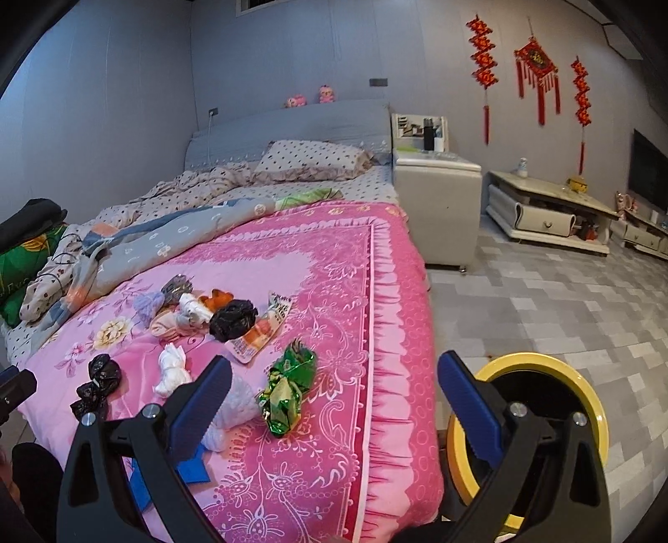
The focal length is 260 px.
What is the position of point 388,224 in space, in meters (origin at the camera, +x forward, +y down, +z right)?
(0.622, -0.150, 0.136)

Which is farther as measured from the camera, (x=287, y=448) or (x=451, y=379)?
(x=287, y=448)

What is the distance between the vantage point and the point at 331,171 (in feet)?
4.965

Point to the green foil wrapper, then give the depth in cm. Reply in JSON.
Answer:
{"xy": [288, 392], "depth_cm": 19.7}

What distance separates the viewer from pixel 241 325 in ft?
1.089

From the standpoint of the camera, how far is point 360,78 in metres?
1.723

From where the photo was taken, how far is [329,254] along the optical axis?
524mm

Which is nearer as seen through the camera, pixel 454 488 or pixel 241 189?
pixel 454 488

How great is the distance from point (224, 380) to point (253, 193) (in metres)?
1.533

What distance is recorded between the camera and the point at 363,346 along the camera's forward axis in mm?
307

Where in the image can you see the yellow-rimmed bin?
[546, 390]

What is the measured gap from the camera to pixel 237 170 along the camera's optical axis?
1710mm

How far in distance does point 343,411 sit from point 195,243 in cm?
70.7

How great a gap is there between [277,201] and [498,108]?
2.244 metres

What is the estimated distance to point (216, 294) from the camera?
1.375 ft

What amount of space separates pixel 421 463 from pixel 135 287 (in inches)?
27.80

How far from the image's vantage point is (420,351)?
0.308 m

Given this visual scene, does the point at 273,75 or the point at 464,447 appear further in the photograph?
the point at 273,75

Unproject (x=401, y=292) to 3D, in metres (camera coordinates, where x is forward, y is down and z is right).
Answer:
(0.409, 0.012, 0.110)
